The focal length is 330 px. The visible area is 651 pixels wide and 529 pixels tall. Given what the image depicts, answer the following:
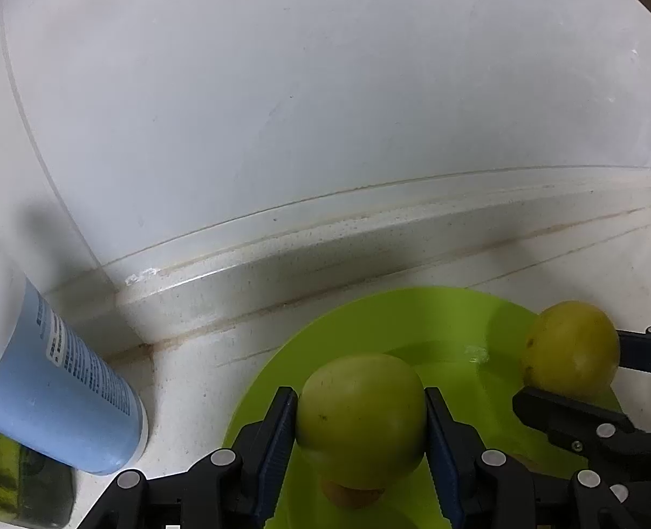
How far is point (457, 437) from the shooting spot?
3.12 inches

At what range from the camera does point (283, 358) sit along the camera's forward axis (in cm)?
16.1

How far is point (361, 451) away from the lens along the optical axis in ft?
0.279

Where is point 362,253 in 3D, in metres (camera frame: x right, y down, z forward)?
(0.023, -0.007, 0.205)

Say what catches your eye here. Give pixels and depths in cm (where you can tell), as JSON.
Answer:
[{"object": "green apple", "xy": [362, 414], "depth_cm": 8.9}, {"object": "lime-green plate", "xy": [255, 399], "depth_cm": 14.6}, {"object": "white pump", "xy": [33, 366]}, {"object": "small brown fruit", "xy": [354, 495]}]

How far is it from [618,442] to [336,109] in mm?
178

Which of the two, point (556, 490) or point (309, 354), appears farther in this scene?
point (309, 354)

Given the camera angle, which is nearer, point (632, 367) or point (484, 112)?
point (632, 367)

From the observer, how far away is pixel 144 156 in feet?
0.431

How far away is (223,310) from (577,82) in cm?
29.7

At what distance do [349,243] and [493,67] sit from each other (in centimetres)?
13.9

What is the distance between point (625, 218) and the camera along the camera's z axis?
0.284 meters

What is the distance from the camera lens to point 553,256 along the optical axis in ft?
0.772

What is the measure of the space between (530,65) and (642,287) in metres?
0.235

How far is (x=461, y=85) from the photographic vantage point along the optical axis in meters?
0.155

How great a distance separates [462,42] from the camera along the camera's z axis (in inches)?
5.32

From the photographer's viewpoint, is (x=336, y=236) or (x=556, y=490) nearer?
(x=556, y=490)

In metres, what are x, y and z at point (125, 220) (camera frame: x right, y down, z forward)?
(-0.104, -0.026, 0.148)
